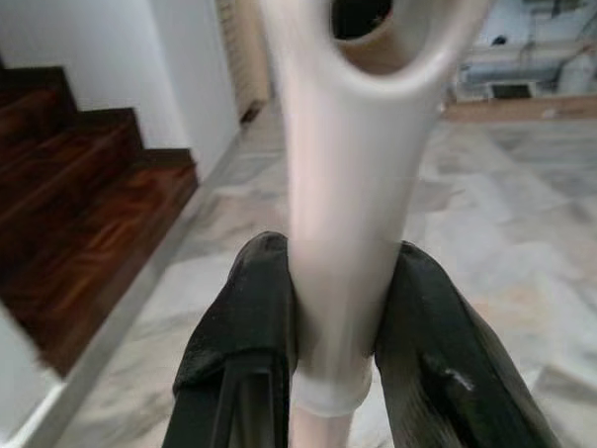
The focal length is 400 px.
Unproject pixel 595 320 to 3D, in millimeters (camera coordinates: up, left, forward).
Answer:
(-226, -691, 924)

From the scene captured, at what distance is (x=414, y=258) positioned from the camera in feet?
0.26

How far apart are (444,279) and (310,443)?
0.231ft

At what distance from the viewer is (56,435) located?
83.4 centimetres

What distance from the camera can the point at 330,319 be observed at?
77mm

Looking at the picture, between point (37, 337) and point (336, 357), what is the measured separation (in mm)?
965

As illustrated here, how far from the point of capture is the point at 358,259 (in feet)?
0.22

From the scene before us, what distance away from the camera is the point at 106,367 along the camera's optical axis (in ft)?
3.14

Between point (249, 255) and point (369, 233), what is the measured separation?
28 millimetres

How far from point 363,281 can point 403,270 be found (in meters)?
0.01

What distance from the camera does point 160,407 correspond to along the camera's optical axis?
2.835ft

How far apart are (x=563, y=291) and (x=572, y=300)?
32mm

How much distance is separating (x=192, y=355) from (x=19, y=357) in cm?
90.2

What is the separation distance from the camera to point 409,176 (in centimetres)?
6.4

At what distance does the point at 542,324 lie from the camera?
929 millimetres

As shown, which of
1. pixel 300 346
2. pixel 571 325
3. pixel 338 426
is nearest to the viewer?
pixel 300 346

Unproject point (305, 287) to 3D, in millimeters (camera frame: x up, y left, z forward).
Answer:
(-12, -1, 75)

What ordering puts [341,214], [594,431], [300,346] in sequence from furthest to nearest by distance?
1. [594,431]
2. [300,346]
3. [341,214]

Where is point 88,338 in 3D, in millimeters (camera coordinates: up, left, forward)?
(-261, 477, 913)

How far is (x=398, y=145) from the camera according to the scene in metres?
0.06

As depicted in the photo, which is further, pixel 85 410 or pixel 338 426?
pixel 85 410

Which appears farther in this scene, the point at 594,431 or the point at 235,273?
the point at 594,431

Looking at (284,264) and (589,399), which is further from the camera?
(589,399)
